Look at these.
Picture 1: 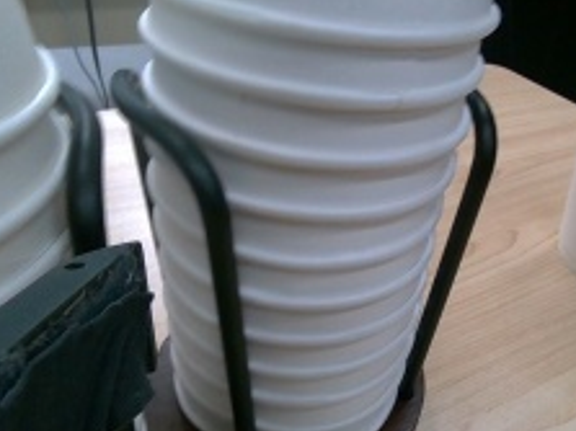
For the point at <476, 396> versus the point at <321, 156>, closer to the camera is the point at <321, 156>.
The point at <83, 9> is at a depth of 146 cm.
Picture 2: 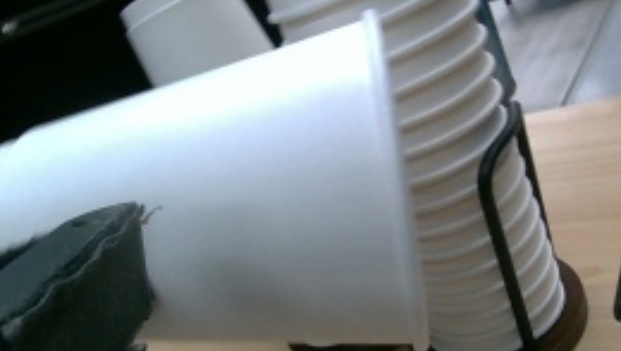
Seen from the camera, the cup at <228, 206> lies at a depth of 12 cm.
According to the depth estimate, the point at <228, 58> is 28 cm from the camera.
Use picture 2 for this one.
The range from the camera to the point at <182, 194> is 13 cm.
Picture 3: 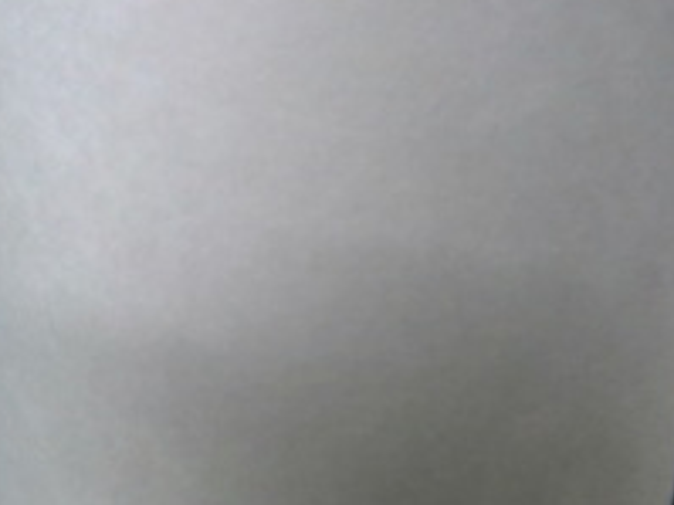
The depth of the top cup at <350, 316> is 5 cm.
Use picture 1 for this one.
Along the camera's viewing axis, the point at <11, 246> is 11 cm out.
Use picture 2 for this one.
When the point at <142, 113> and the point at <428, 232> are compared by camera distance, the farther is the point at <428, 232>.
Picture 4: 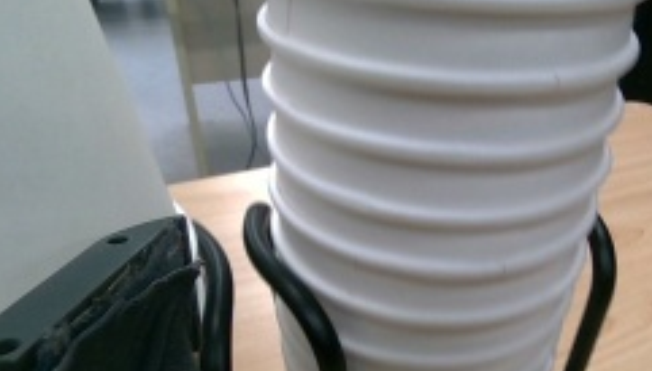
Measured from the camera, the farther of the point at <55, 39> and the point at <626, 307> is the point at <626, 307>.
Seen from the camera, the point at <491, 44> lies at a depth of 10 cm.
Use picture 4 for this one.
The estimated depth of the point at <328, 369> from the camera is 14 cm.
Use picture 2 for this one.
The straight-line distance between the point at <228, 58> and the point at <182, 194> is 17 cm.
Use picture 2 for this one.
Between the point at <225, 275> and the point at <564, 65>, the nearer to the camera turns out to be the point at <225, 275>.
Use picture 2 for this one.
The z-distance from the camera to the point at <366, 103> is 11 cm.
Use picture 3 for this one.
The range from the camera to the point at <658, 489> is 7 cm.
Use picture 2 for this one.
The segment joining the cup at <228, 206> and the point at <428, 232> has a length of 14 cm.
